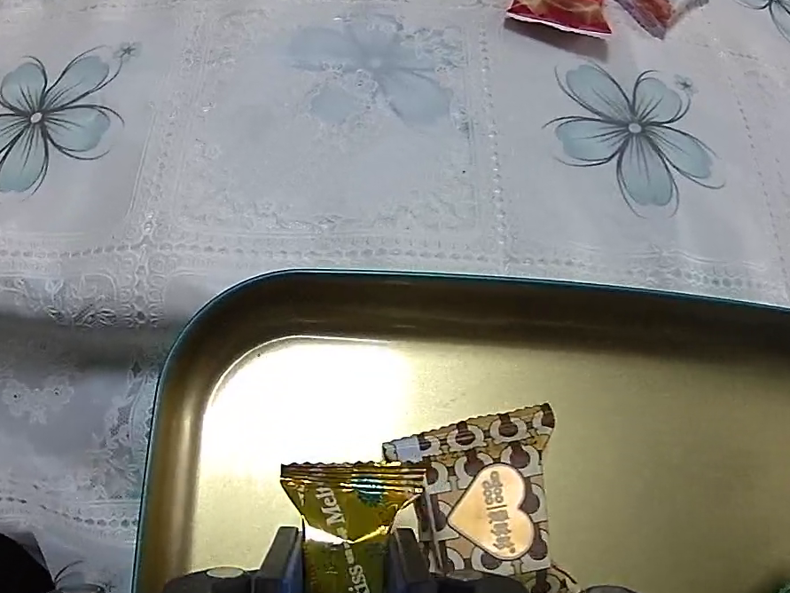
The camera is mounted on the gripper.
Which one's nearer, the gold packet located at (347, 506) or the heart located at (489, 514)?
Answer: the gold packet
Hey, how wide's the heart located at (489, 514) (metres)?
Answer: roughly 0.024 m
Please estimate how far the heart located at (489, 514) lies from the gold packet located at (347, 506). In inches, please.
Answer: roughly 1.9 in
